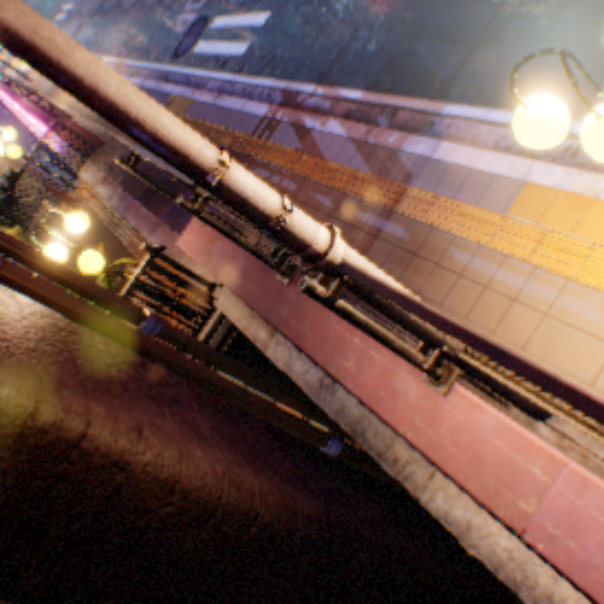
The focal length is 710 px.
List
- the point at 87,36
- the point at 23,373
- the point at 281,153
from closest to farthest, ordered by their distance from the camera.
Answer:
the point at 23,373 → the point at 281,153 → the point at 87,36

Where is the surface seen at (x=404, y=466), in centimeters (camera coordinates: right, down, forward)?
(79, 123, 559)

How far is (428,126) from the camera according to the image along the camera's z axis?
820 centimetres

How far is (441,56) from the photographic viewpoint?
8.72 meters

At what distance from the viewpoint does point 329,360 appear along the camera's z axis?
5579 millimetres

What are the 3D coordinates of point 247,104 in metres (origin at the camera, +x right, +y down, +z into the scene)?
(-0.95, -3.48, 12.01)

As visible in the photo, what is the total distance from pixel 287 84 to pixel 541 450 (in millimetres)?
9154

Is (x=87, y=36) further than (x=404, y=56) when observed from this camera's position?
Yes

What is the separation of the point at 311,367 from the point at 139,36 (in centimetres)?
1824

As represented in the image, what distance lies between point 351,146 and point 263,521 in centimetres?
496

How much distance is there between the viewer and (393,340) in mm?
4341

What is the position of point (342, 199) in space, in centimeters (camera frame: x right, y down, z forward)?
(48, -127, 843)

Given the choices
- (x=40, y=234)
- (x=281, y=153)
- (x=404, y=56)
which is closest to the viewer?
(x=404, y=56)

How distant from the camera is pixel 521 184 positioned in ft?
21.0

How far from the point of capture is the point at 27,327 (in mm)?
5530

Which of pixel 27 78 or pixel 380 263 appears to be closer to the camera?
pixel 380 263

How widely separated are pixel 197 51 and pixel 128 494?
13.7m

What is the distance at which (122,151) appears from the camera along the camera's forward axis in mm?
15956

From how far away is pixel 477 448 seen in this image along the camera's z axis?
423 centimetres

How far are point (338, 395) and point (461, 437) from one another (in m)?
2.25

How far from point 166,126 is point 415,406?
8.32ft

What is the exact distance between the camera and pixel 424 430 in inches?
180
